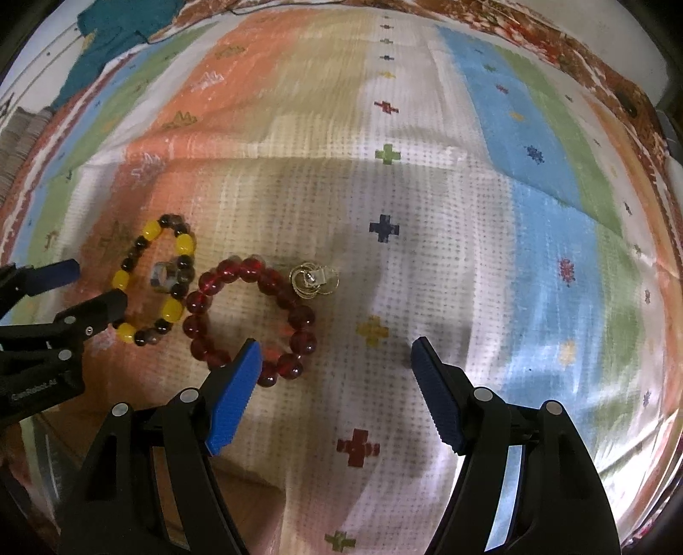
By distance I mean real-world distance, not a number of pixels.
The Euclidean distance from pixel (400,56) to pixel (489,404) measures 0.319 m.
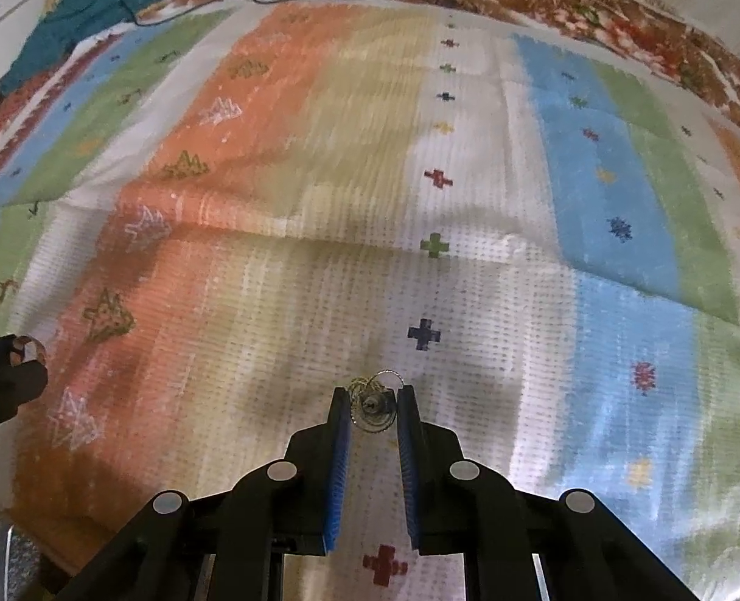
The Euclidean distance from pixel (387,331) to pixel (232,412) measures 0.090 m.
